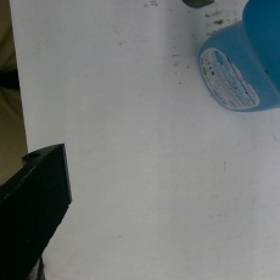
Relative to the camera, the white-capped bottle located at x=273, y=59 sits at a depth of 15.6 centimeters.
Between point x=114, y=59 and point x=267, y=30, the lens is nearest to point x=267, y=30.
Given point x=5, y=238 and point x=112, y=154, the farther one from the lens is point x=112, y=154.
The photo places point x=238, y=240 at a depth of 33.9 centimeters.
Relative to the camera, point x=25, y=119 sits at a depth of 32.2 centimeters.
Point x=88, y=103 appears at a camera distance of 32.0 centimeters.
